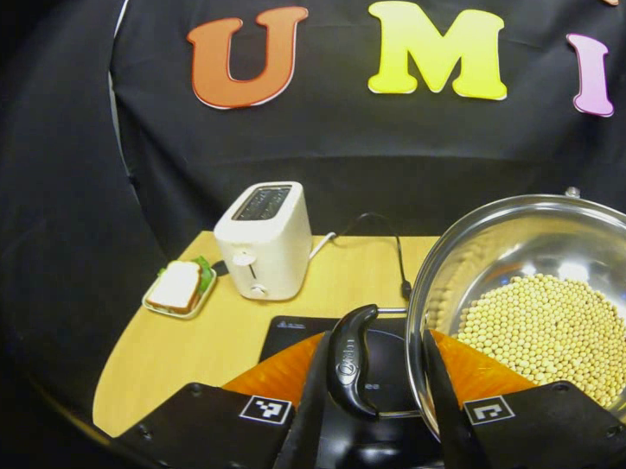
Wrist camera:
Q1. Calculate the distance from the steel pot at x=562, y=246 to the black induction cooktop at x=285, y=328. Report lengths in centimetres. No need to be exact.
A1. 36 cm

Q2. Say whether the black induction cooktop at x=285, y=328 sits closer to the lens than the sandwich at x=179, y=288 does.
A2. yep

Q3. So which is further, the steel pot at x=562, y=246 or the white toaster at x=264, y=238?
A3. the white toaster

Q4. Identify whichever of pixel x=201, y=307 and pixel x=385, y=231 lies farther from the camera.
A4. pixel x=385, y=231

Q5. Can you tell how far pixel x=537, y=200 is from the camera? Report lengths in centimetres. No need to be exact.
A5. 17 cm

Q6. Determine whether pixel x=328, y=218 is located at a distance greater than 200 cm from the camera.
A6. nope

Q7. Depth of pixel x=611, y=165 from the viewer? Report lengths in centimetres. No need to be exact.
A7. 41 cm

